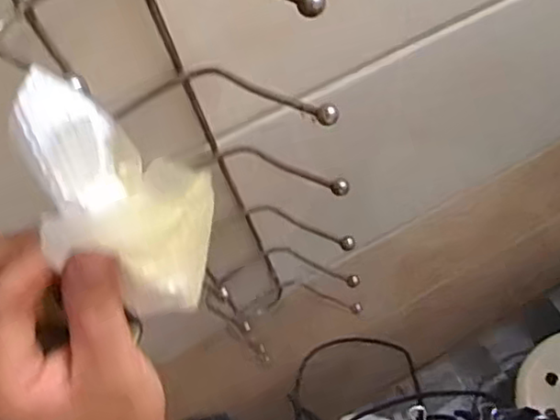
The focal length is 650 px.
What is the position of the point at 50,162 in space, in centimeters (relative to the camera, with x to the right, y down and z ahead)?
(-7.2, -1.5, 20.8)

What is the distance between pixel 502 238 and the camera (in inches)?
43.66

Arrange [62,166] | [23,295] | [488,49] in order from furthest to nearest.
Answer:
[488,49], [23,295], [62,166]

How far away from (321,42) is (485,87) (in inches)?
23.70

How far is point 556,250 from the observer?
1462 mm

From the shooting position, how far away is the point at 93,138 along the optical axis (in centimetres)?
21.8

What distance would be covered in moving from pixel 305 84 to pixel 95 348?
237 mm

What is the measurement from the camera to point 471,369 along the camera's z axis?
4.923 feet

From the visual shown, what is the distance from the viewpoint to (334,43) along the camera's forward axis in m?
0.405

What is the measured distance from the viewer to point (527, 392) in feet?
3.826

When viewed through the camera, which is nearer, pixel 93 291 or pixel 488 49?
pixel 93 291

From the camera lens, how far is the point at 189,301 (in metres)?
0.246

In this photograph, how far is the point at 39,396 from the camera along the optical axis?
9.25 inches

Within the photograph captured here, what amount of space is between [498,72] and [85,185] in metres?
0.819

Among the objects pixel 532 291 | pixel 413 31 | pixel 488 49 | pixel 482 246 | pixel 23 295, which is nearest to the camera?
pixel 23 295

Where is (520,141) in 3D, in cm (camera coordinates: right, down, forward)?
(36.1, -10.3, 95.9)

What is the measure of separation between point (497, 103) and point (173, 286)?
803 mm

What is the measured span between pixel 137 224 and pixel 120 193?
0.047 ft

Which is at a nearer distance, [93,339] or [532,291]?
[93,339]

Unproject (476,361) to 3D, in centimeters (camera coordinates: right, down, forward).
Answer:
(46.0, 35.6, 150.3)

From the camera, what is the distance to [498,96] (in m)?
0.932

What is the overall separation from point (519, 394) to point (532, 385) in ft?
0.099

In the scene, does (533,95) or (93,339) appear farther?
(533,95)
